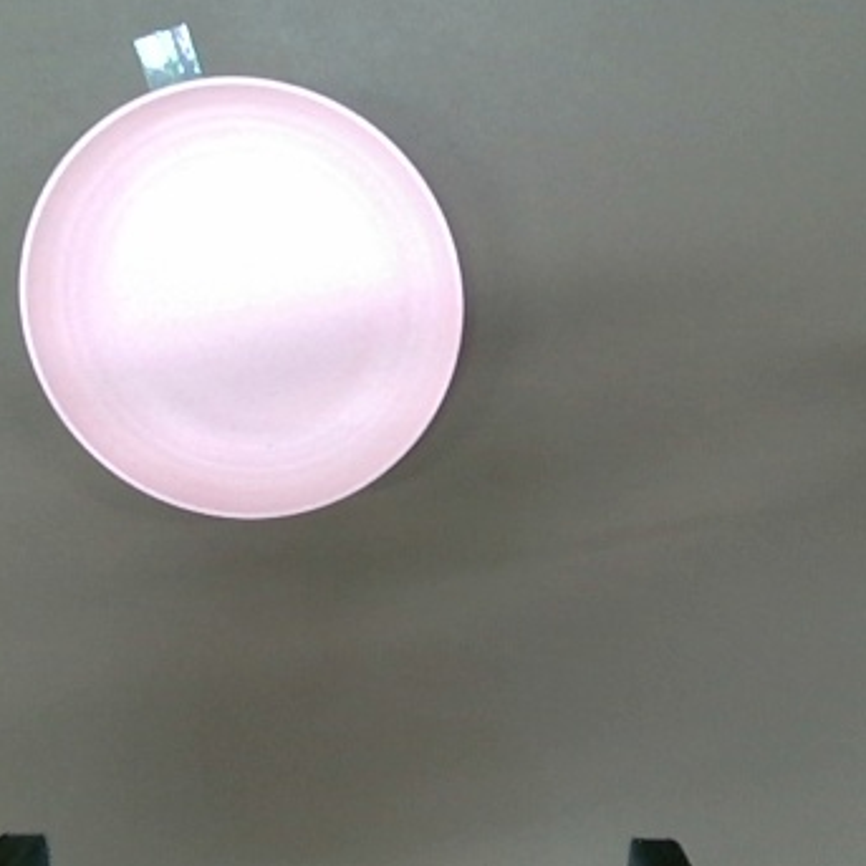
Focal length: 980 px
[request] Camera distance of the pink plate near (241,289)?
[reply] 0.459 m
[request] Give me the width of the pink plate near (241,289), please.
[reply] 0.197 m
